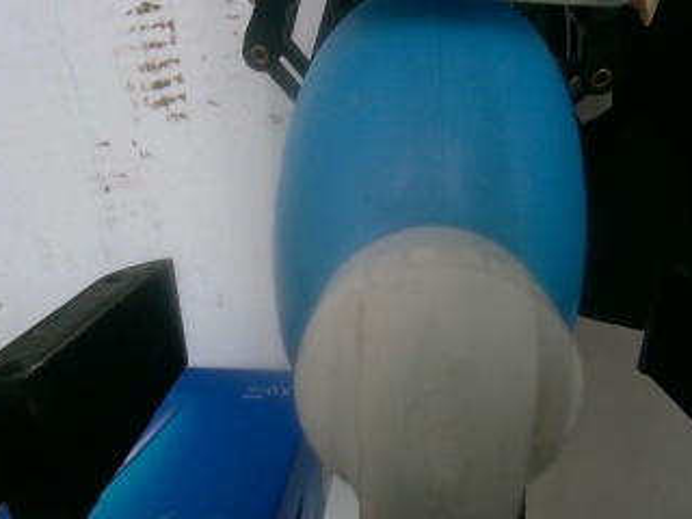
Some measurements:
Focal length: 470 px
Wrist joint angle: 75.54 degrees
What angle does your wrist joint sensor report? My wrist joint sensor reports 75.54 degrees.
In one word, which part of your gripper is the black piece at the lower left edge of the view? Finger
From where the camera is, is point (271,448) the more distant one compared to point (68,217)? No
Judging by depth only, is point (191,496) nearer to the viewer than the white cap near (435,379)? No
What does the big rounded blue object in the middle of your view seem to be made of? Smooth plastic
So which is further, point (169,422) or point (262,353)? Point (262,353)
What's the range from the camera to point (310,461) (centimetres)? 31.8 cm
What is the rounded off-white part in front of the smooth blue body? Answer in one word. Cap
